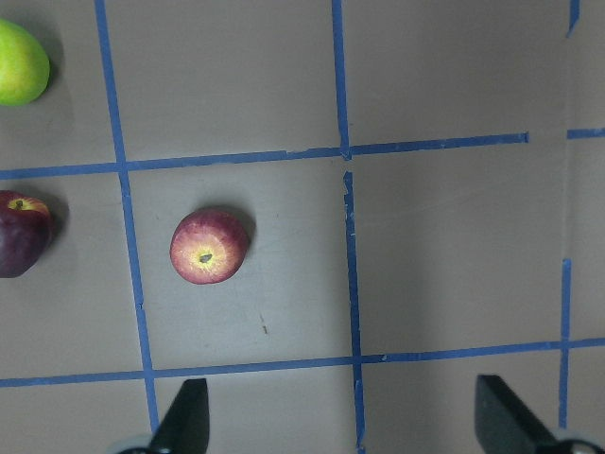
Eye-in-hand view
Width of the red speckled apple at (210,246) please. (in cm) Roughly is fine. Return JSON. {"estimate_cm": 7}
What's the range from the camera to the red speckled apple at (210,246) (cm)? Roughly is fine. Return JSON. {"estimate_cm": 42}
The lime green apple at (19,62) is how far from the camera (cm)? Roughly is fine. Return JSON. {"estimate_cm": 40}
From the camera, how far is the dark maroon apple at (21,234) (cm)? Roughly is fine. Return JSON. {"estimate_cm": 42}
